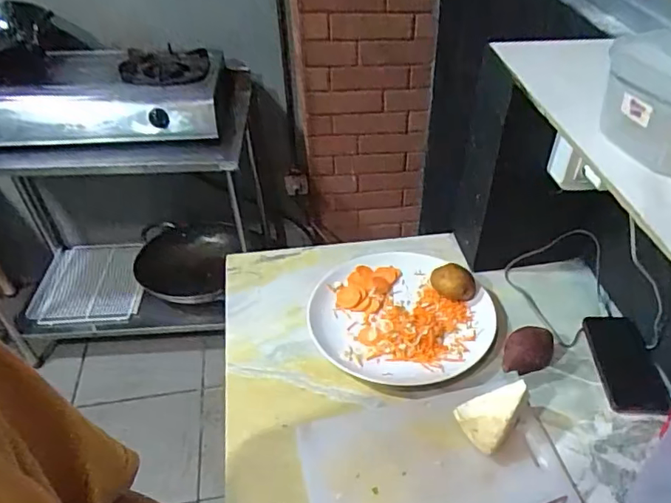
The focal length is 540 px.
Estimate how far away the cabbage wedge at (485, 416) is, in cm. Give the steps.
Edges: (456, 421), (526, 386)
Actual span ≈ 9.5 cm
Span in the image = √((526 − 456)² + (421 − 386)²) = 78 px
Depth = focal length × actual span ÷ span in the image = 540 × 9.5 ÷ 78 = 65.8 cm
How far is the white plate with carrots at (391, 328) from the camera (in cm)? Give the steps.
Edges: (306, 319), (498, 319)
Actual span ≈ 28.2 cm
Span in the image = 498 − 306 = 192 px
Depth = focal length × actual span ÷ span in the image = 540 × 28.2 ÷ 192 = 79.3 cm
